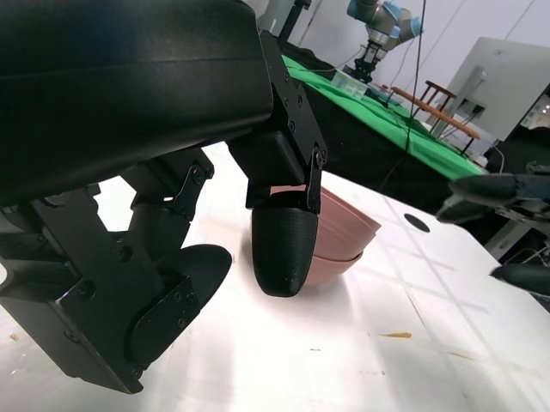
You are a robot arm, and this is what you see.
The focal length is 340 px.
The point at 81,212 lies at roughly 78 mm from the camera.
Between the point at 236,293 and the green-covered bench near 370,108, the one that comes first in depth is the point at 236,293.
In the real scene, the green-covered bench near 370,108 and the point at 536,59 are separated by 914 mm, point to point.
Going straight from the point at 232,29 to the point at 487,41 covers 2117 mm.
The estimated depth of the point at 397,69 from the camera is 2150 mm.
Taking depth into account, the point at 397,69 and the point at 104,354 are 2392 mm apart.
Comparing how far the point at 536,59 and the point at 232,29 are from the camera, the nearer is the point at 232,29.
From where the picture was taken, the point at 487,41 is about 1723 mm away.
